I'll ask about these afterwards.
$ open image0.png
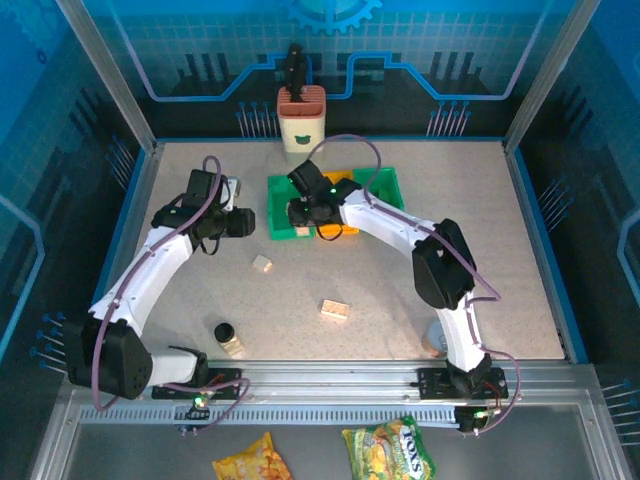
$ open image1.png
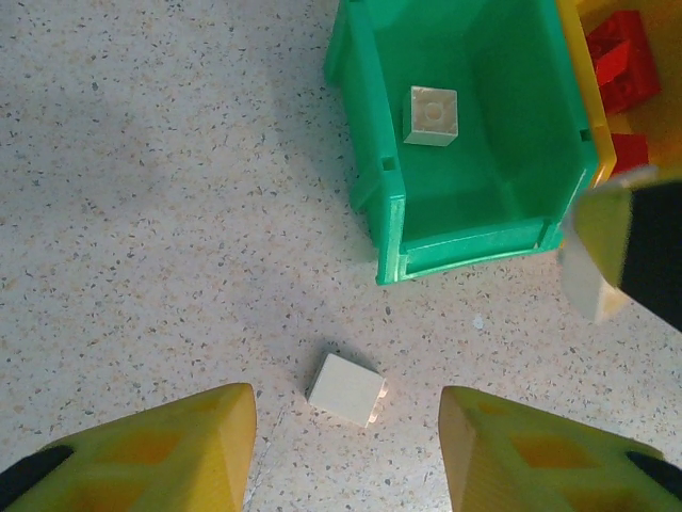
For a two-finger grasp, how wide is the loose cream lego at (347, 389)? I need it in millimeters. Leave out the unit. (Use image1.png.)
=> 42
